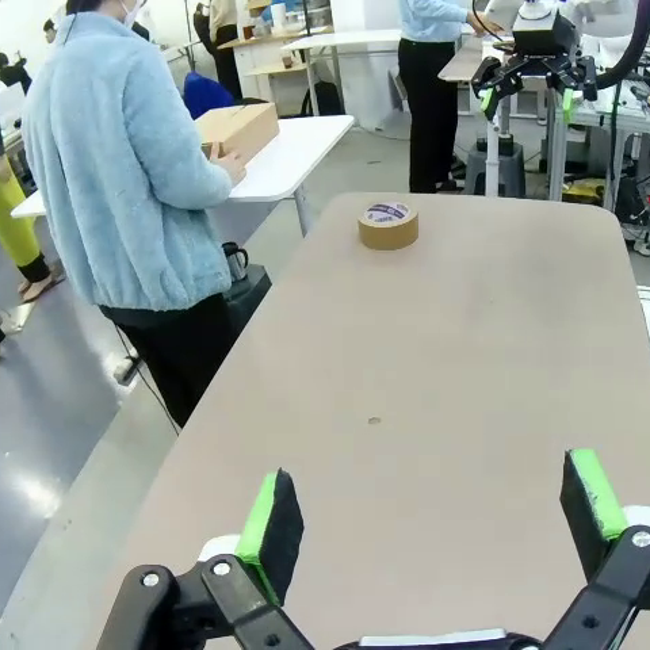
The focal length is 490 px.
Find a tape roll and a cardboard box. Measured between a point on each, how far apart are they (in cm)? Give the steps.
Tape roll: at (389, 224), depth ~ 85.0 cm
Cardboard box: at (239, 129), depth ~ 122.0 cm
Offset across the image ~ 55.3 cm
Depth offset = 122.0 - 85.0 = 37.0 cm
Total distance = sqrt(offset across the image**2 + depth offset**2) = sqrt(55.3**2 + 37.0**2) = 66.5 cm
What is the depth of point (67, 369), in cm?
197.3
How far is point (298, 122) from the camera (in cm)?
153.2
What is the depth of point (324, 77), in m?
3.786
